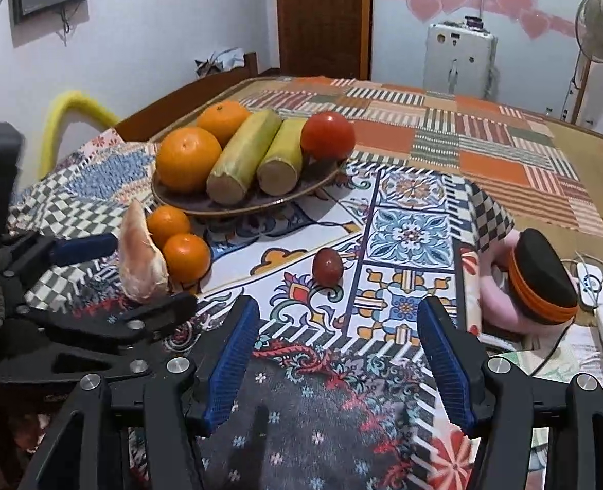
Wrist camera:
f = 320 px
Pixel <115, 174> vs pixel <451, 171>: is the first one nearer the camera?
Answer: yes
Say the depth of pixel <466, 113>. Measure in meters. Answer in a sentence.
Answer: The depth is 0.922 meters.
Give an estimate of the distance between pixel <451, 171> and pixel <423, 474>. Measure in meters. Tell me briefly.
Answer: Around 0.662 meters.
